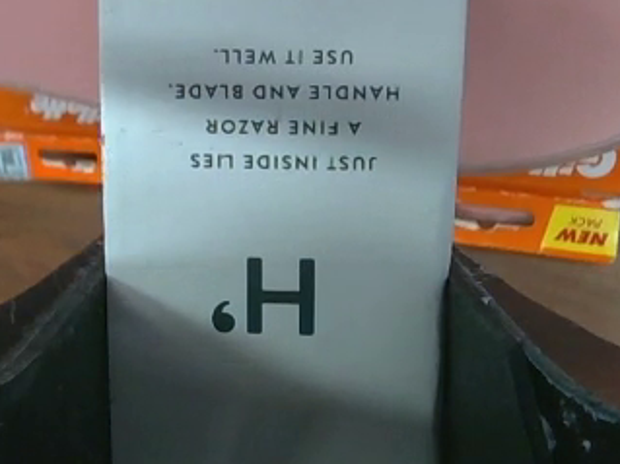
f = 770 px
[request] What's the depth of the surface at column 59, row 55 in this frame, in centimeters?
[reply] 18.9 centimeters
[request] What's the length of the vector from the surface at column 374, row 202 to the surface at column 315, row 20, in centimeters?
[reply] 2.9 centimeters
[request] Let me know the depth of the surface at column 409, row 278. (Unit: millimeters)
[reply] 118 millimeters
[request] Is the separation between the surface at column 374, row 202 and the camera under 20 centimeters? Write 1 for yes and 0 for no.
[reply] 1
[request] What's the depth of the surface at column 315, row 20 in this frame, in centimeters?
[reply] 11.0 centimeters
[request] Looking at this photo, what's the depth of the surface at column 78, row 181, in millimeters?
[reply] 376 millimeters
